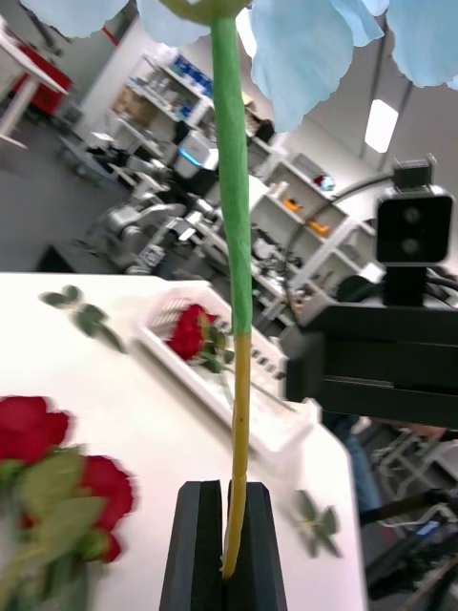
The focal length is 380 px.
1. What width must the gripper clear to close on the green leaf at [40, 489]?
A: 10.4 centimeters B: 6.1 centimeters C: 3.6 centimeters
C: 3.6 centimeters
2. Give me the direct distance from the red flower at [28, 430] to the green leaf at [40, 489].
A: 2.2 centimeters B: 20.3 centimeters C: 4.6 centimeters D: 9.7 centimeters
C: 4.6 centimeters
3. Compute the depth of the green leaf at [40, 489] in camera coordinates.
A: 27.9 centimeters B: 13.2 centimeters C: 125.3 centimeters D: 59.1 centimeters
A: 27.9 centimeters
